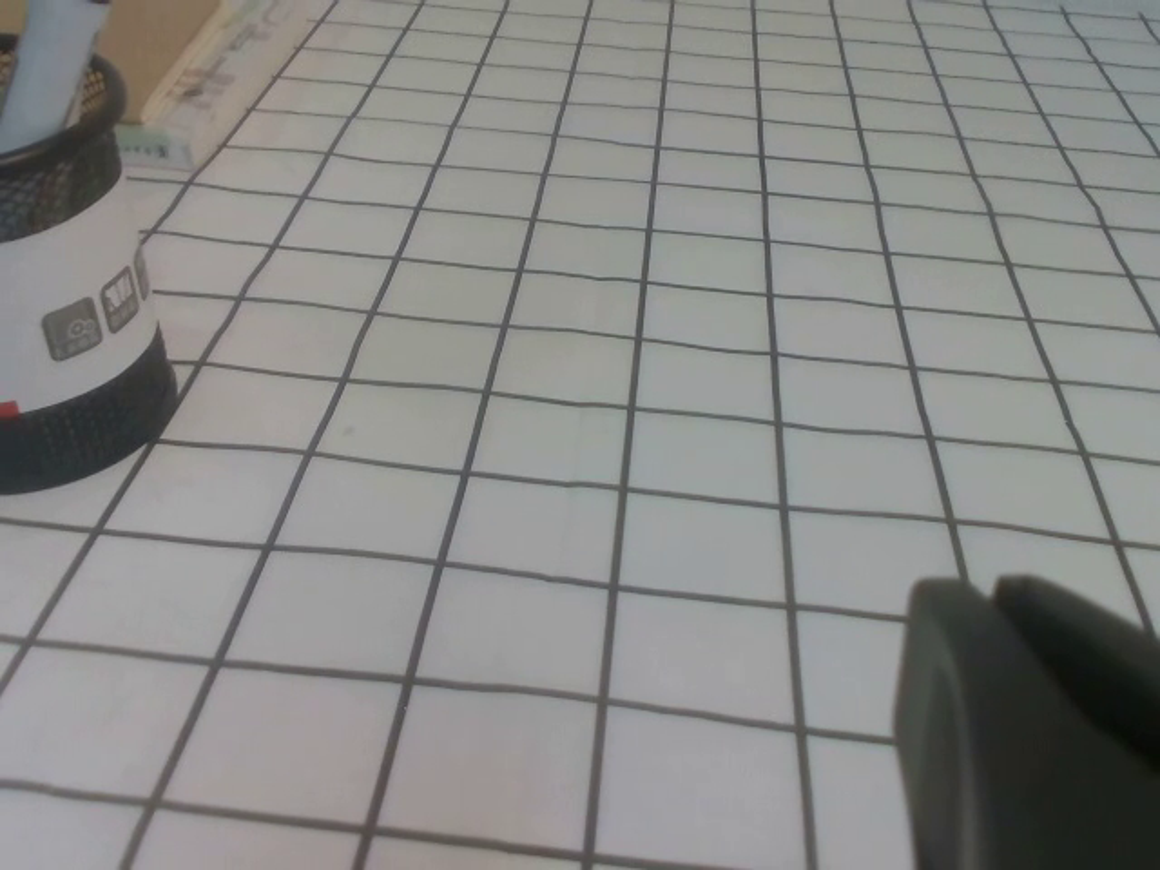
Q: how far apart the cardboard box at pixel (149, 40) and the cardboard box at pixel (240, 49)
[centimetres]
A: 4.0 cm
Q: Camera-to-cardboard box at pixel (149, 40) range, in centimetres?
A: 50.9 cm
